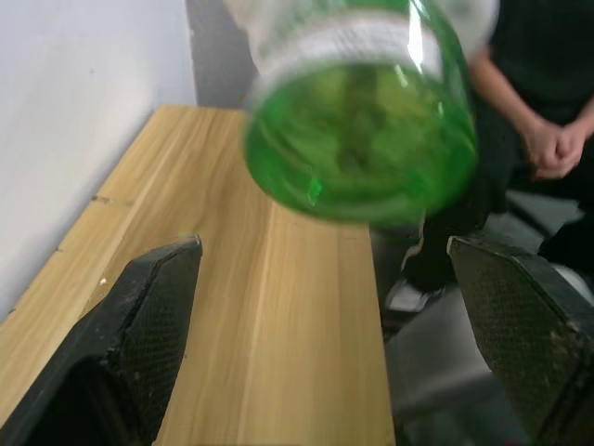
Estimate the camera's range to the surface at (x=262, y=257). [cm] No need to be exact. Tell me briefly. In camera coordinates, the surface at (x=262, y=257) has a depth of 35 cm.
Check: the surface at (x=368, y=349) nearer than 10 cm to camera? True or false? false
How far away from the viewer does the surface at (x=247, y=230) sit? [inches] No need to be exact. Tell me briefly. The distance between the lens and the surface at (x=247, y=230) is 15 in.
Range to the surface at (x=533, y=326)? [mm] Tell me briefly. The camera is separated from the surface at (x=533, y=326) by 69 mm.
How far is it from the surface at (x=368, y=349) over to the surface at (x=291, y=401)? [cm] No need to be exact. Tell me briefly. From the surface at (x=368, y=349) to the surface at (x=291, y=401) it is 7 cm.
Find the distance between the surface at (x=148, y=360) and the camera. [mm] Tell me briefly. The surface at (x=148, y=360) lies at roughly 68 mm from the camera.
